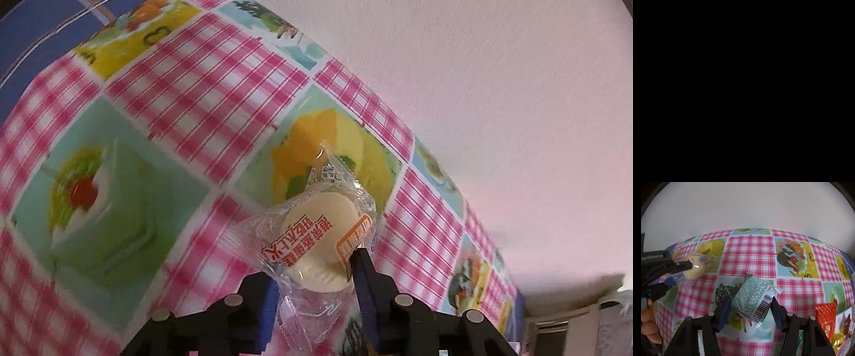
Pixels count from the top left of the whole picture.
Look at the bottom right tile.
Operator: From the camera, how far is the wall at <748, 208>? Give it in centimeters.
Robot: 18
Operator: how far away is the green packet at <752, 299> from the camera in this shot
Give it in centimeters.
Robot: 11
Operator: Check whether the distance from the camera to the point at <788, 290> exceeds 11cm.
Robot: Yes.
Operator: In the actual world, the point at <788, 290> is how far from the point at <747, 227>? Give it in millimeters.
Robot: 226
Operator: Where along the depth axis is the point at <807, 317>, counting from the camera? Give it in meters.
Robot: 0.12
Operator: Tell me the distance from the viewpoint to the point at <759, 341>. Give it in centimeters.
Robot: 11
